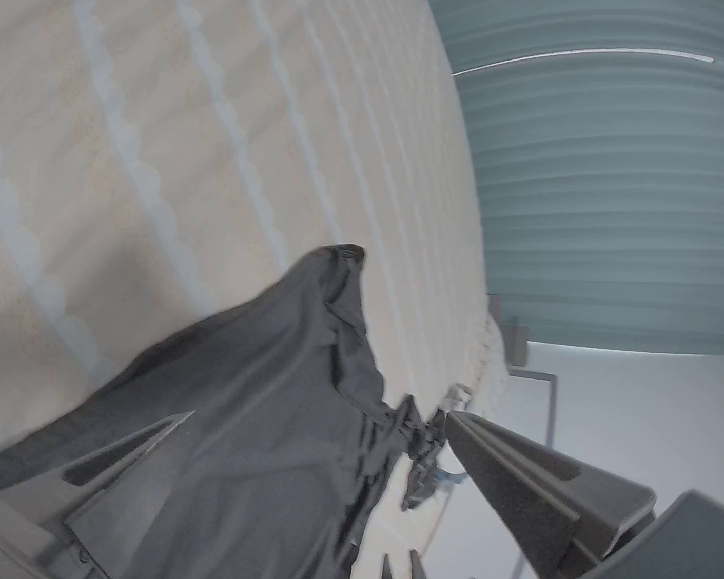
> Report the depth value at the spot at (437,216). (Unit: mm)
approximately 570 mm
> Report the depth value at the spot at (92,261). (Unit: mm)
approximately 94 mm
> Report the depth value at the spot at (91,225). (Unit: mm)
approximately 92 mm
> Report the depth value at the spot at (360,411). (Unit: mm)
approximately 324 mm
